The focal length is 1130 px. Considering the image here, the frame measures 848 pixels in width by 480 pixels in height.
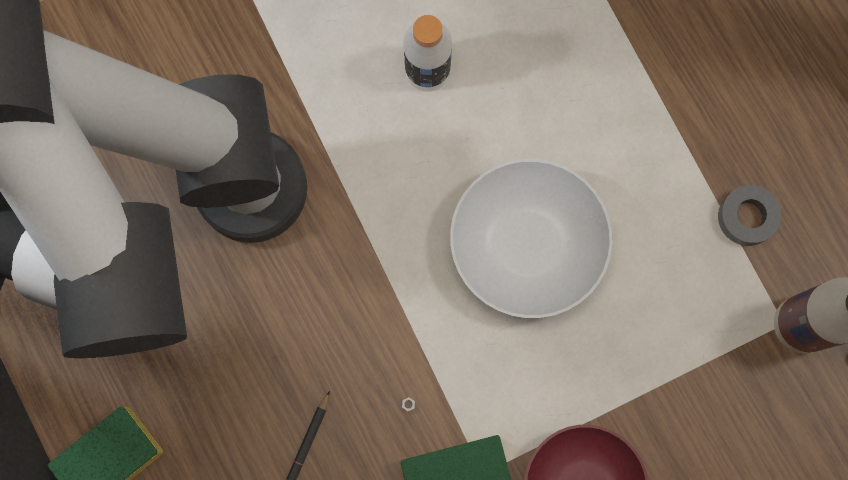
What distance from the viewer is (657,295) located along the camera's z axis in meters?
1.20

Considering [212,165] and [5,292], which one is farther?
[5,292]

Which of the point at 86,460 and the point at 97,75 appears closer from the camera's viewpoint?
the point at 97,75

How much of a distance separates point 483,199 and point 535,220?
0.204 ft

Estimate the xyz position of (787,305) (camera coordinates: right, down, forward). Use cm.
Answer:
(37.6, 6.8, 116.5)

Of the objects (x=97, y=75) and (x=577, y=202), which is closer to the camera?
(x=97, y=75)

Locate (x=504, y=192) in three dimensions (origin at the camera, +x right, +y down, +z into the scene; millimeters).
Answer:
(87, -51, 1211)

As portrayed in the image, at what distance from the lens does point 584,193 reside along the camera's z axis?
3.909 feet

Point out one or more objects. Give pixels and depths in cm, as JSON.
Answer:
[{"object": "sponge", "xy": [109, 450], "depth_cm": 114.4}]

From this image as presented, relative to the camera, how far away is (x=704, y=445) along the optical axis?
3.856 feet

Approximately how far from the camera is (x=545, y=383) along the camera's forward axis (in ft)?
3.90

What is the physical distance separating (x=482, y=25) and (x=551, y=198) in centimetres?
21.4

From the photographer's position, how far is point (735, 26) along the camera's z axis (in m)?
1.26

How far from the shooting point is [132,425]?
1149mm

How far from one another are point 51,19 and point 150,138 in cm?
44.7

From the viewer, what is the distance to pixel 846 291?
105.0 centimetres

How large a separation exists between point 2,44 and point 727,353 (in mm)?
794

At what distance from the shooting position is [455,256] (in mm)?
1169
